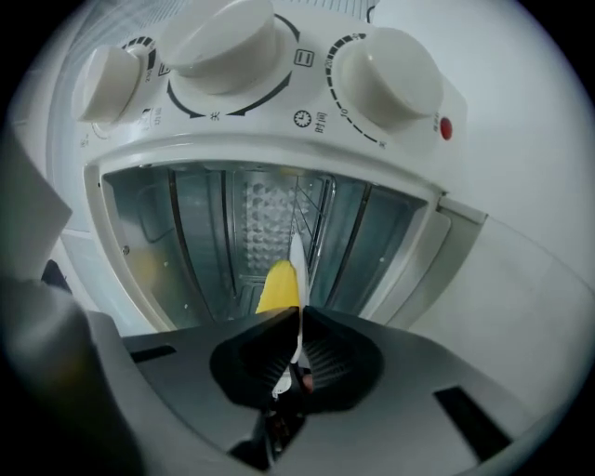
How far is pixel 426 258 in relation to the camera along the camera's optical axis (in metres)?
0.090

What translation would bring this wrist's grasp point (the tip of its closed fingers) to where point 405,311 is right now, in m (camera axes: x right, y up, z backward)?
(0.114, -0.022, -0.005)

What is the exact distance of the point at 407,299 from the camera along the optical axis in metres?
0.110

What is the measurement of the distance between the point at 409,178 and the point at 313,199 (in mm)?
259

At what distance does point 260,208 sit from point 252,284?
0.724 ft

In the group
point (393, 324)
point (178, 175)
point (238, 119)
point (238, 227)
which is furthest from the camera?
point (238, 227)

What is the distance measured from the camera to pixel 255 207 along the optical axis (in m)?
0.308

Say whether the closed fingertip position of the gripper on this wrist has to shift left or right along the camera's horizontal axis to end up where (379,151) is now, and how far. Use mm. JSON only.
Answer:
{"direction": "right", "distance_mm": 42}

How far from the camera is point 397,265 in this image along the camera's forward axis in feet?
0.346

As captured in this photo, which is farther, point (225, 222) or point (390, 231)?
point (225, 222)

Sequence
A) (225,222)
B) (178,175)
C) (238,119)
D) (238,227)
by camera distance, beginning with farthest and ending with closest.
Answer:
(238,227) → (225,222) → (178,175) → (238,119)

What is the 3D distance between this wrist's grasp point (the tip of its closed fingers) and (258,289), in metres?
0.305

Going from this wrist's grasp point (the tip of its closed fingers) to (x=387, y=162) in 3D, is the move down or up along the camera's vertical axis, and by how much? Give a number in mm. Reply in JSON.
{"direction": "up", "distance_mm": 88}

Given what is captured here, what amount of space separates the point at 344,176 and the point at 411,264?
0.094 metres

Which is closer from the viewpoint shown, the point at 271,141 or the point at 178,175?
the point at 271,141

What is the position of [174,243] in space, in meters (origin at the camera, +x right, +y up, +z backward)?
(-0.130, -0.005, -0.117)

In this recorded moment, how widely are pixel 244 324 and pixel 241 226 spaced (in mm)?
286

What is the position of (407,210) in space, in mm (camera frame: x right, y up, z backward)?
(85, 22, -93)

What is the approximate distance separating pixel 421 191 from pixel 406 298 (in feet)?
0.325

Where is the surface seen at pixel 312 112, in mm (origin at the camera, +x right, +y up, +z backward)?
(5, 45, -40)

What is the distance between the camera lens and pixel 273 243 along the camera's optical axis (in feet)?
1.179

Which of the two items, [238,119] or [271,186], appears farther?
[271,186]

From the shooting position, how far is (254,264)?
0.379m

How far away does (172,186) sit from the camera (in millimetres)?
97

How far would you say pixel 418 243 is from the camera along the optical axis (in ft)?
0.292

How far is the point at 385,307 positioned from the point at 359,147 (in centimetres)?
14.2

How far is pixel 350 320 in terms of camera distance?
7.6 cm
